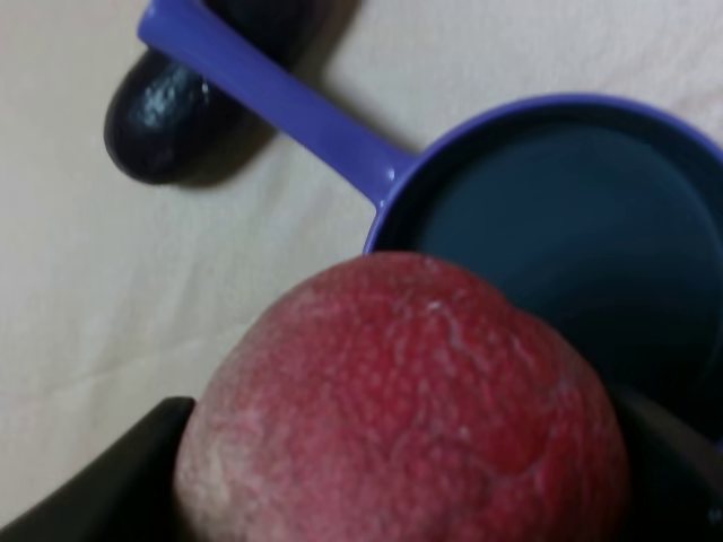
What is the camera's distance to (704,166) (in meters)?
0.247

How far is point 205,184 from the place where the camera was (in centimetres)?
29.0

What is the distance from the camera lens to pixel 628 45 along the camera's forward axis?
10.54 inches

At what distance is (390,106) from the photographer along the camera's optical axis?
279mm

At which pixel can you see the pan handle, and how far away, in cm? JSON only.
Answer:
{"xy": [282, 96], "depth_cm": 23.6}

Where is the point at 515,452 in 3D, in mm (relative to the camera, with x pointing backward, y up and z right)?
(-79, -21, 18)

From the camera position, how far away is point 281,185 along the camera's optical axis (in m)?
0.286

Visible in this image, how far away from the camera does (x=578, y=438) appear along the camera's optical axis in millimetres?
85

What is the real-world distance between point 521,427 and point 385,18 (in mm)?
230

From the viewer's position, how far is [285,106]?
0.777 ft

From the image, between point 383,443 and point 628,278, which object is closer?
point 383,443

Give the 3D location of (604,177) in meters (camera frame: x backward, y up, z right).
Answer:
(-0.268, 0.035, 0.095)

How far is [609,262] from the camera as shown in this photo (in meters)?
0.270

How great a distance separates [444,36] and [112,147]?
13.6cm

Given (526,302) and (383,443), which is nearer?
(383,443)

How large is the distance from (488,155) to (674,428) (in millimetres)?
188

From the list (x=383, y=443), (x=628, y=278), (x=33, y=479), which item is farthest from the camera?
(x=33, y=479)

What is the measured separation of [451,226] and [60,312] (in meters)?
0.172
